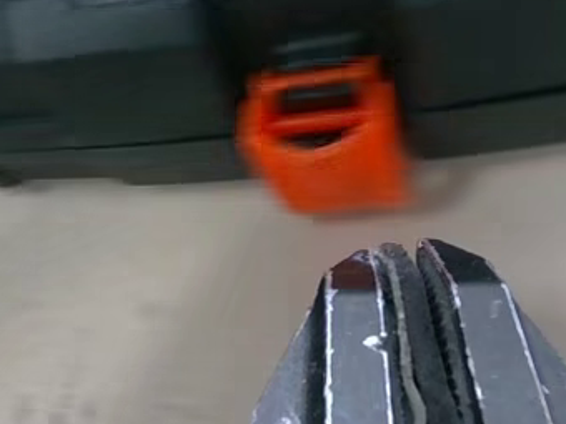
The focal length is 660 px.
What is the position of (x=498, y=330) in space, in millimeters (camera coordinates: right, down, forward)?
(23, 12, 67)

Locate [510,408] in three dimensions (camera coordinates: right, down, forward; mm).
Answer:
(21, 18, 60)

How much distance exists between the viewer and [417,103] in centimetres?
12.6

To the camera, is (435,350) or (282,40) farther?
(282,40)

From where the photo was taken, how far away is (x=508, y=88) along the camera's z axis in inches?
4.74

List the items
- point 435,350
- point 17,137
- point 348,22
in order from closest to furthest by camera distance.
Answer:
1. point 435,350
2. point 348,22
3. point 17,137

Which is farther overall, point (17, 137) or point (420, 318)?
point (17, 137)

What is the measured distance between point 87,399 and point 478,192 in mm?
98

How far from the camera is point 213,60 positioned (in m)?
0.120

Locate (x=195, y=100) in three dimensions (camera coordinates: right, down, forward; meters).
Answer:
(-0.017, -0.022, 0.130)

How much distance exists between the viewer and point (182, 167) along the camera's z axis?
153 mm

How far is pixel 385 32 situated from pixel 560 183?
0.048 m

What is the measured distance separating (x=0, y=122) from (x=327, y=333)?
0.351 feet

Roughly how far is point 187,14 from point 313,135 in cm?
3.1

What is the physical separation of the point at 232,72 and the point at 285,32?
0.013 meters

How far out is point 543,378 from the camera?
63 millimetres

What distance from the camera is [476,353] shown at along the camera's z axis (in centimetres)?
6.5

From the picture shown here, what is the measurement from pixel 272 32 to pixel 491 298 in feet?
0.224

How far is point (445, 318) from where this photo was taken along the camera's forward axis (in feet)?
0.236

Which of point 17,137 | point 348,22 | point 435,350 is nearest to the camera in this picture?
point 435,350

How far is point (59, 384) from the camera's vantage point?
155 mm

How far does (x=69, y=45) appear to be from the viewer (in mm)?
124
